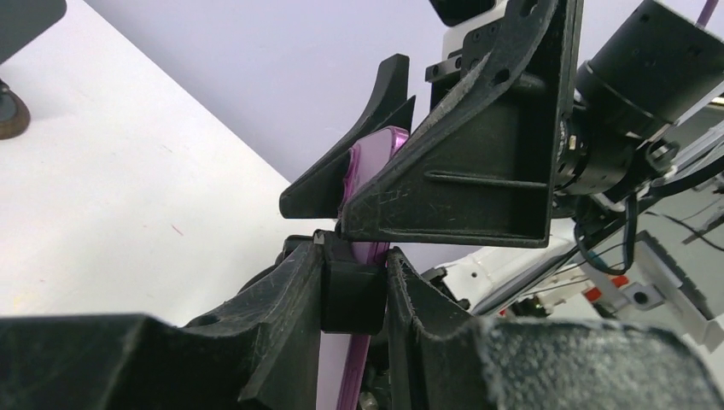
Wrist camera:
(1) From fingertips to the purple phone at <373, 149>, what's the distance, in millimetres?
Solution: Around 45 mm, I'd say.
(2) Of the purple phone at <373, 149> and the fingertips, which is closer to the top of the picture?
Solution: The purple phone at <373, 149> is closer to the top edge than the fingertips.
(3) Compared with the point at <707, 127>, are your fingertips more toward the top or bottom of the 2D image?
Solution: The fingertips are nearer the bottom of the 2D image than the point at <707, 127>.
